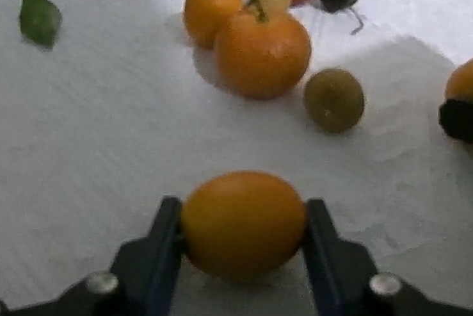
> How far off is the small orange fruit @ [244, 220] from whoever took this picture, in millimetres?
97 millimetres.
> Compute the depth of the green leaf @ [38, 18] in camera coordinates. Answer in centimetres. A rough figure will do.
22 centimetres.
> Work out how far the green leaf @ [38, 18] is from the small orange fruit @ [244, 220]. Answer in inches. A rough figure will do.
8 inches.
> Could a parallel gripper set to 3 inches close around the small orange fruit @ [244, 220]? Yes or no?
Yes.
